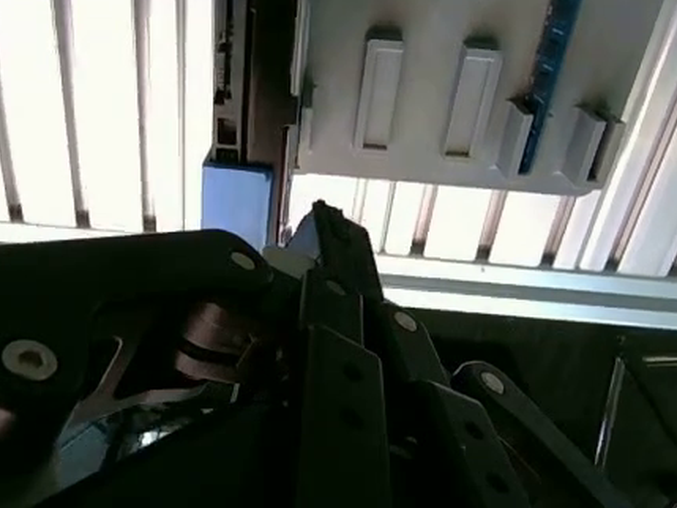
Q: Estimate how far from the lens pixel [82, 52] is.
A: 12.4 in
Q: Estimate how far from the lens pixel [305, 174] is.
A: 13.8 in
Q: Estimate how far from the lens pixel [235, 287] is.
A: 4.1 in
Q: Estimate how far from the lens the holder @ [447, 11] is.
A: 12.1 in
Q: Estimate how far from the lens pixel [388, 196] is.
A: 14.2 in
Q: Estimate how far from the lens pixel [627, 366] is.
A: 49.9 in
